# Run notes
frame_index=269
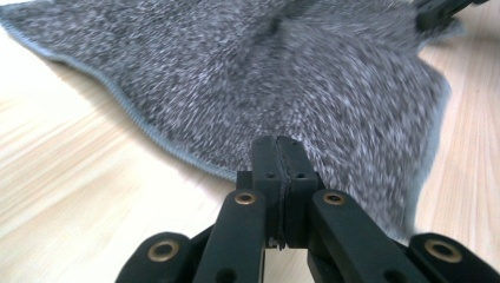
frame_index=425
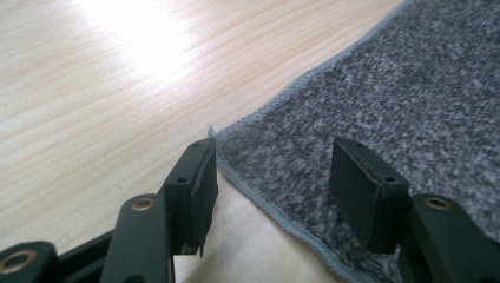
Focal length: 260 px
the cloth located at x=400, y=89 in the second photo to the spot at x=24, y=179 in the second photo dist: 20.6 centimetres
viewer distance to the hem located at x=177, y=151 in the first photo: 12.4 centimetres
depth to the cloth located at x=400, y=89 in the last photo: 15.8 centimetres
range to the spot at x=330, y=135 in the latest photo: 13.4 centimetres
